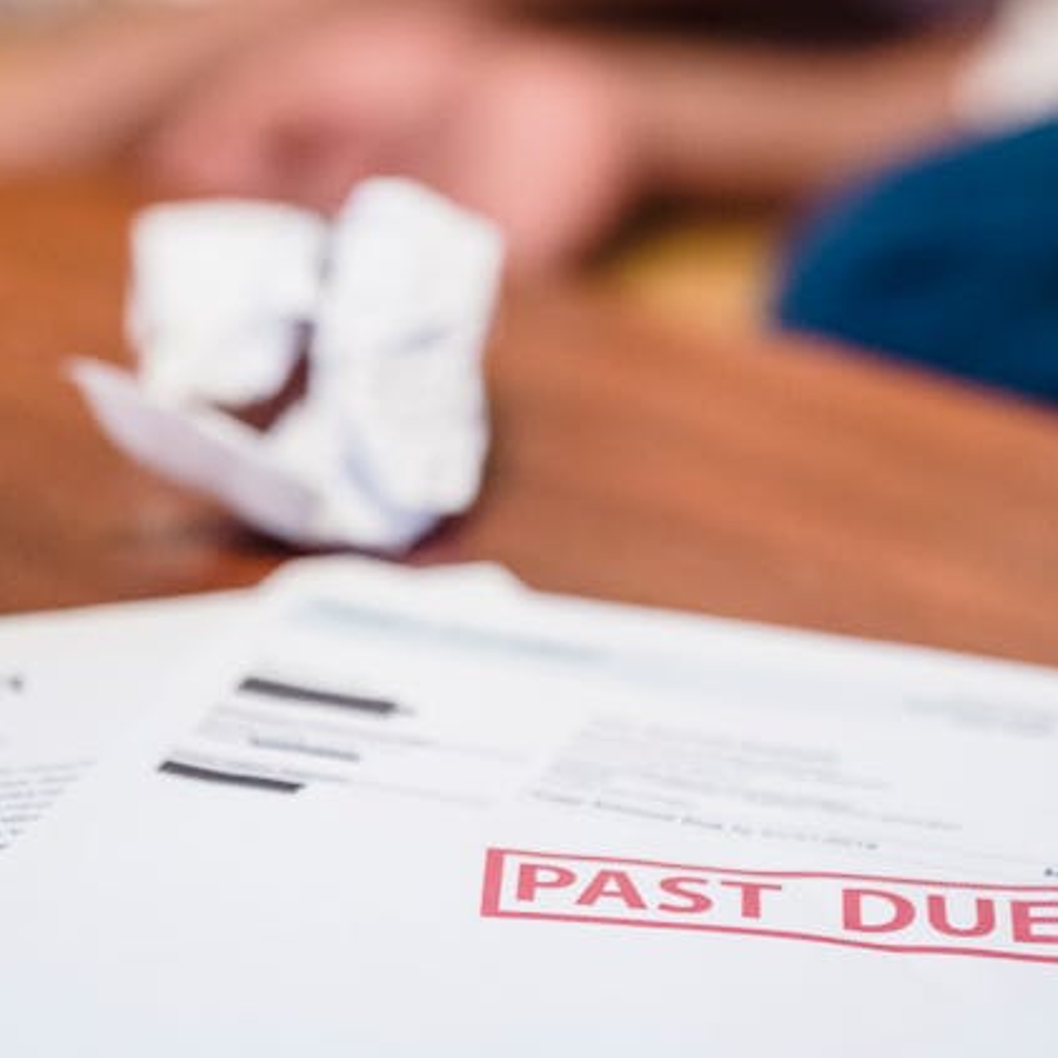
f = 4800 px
the crumpled tissue at (353, 343) or pixel (405, 114) in front:
crumpled tissue at (353, 343)
measured depth of pixel (905, 747) (cm):
96.4
depth reading for pixel (56, 719) (cm):
95.8
pixel (704, 888) z distance from camera (cm):
91.2
